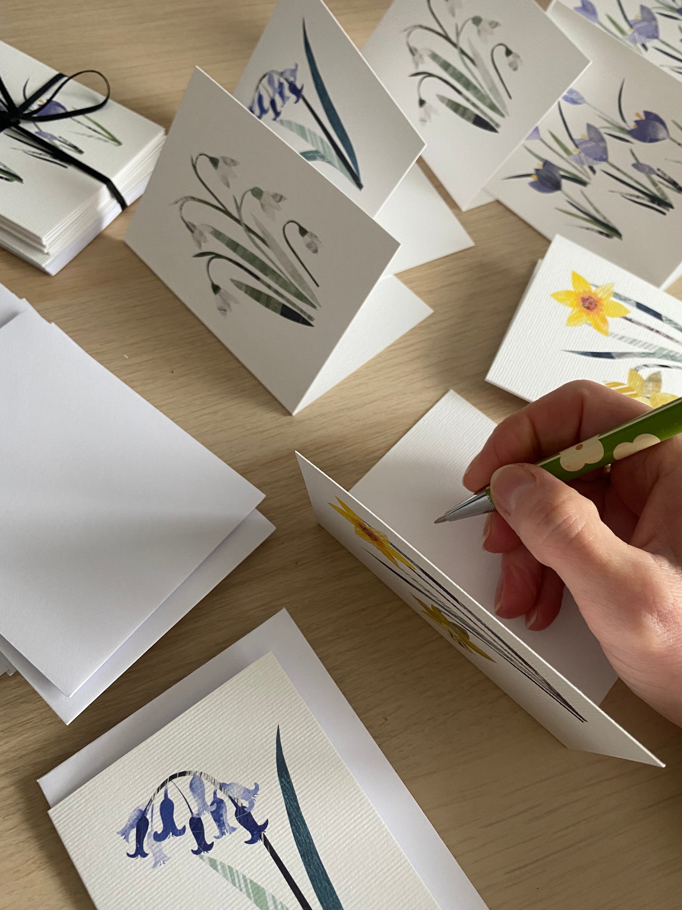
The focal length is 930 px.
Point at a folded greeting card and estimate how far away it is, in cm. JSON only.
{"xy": [467, 578], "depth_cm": 28.5}
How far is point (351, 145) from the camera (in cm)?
31.4
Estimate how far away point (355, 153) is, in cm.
31.3
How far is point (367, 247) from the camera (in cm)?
27.5
